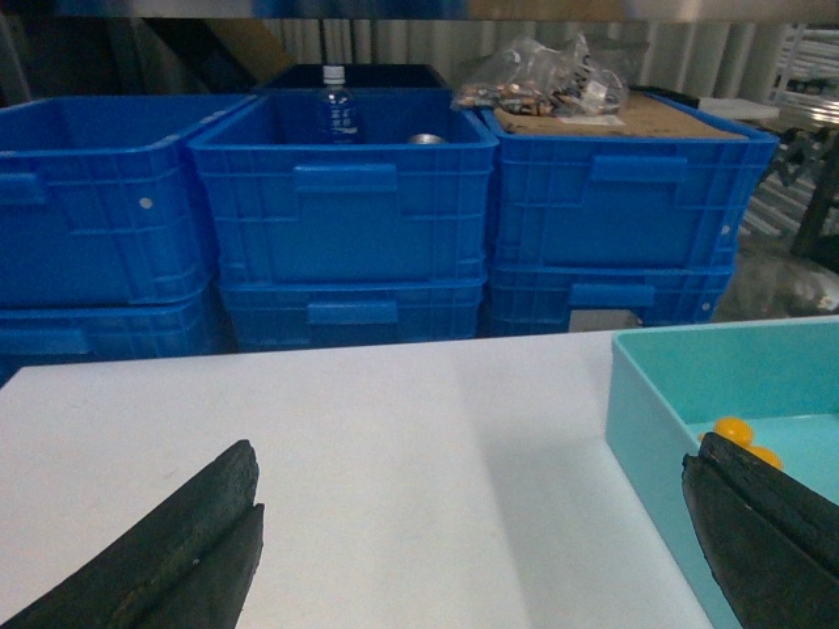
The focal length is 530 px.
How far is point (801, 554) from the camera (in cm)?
7.4
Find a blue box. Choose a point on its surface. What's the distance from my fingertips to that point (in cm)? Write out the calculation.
Where the fingertips would meet: at (478, 447), depth ≈ 10.0 cm
Blue box: at (388, 210), depth ≈ 57.0 cm
Forward = object depth - fingertip depth = 57.0 - 10.0 = 47.0 cm
Right of the fingertips ≈ -5.5 cm
Down from the fingertips ≈ -14.9 cm
Straight-line distance = √(forward² + right² + down²) = √(47.0² + (-5.5)² + (-14.9)²) = 49.6 cm
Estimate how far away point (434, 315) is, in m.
0.640
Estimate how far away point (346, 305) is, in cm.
61.0
